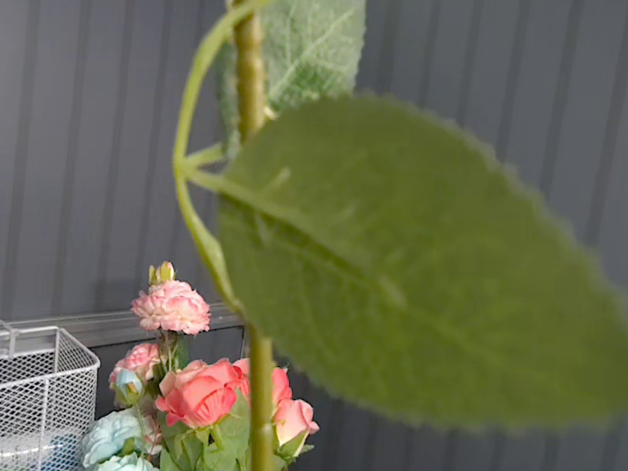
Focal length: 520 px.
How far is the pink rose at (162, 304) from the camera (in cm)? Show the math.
Actual size ≈ 7.5 cm
Edge pixels: (133, 302), (209, 309)
Size in pixels = √((209 − 133)² + (309 − 302)²) = 76 px
Distance = focal length × actual size / size in pixels = 520 × 7.5 / 76 = 51.3 cm
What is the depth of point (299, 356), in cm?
7.6
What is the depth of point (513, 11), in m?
0.633
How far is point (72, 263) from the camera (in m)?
0.595
